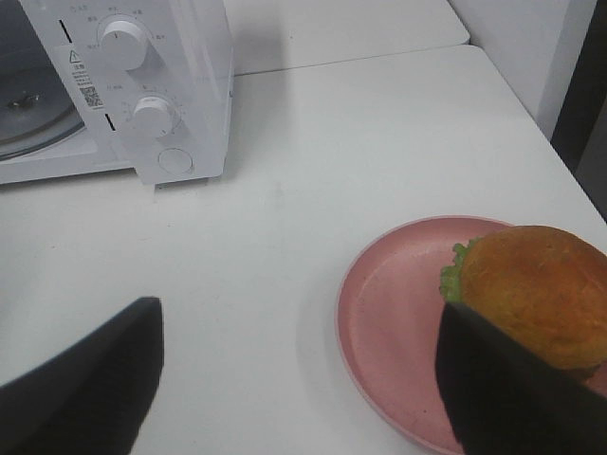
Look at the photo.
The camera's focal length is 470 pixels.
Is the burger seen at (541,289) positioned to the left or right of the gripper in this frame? Right, no doubt.
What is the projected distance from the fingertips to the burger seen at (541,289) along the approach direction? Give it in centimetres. 13.4 centimetres along the approach axis.
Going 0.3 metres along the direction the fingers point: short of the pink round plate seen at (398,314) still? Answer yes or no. no
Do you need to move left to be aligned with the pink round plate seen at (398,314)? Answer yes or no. no
